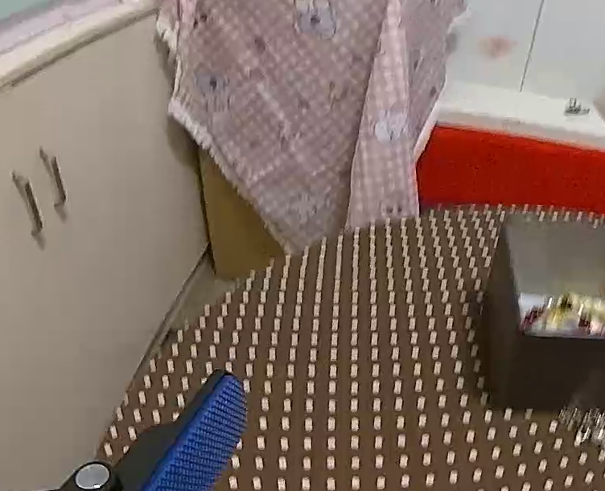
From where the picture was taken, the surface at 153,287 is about 111 centimeters away.
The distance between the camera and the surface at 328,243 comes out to 36 centimeters.
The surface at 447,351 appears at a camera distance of 28 centimeters.
